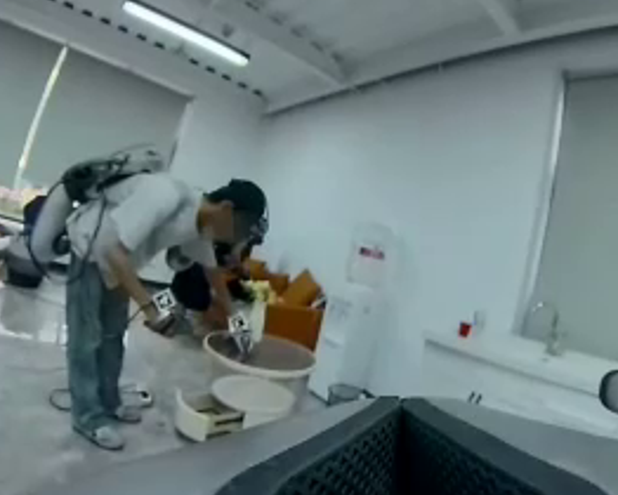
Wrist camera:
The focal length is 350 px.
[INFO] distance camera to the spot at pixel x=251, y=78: 14.3 ft
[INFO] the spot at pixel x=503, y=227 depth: 6.3 ft
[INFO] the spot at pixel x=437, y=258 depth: 7.4 ft
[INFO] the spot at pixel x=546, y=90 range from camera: 5.9 ft
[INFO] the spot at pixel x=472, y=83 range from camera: 7.5 ft
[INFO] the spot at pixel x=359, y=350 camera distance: 8.0 ft
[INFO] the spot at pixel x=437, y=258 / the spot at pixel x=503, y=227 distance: 1.6 ft
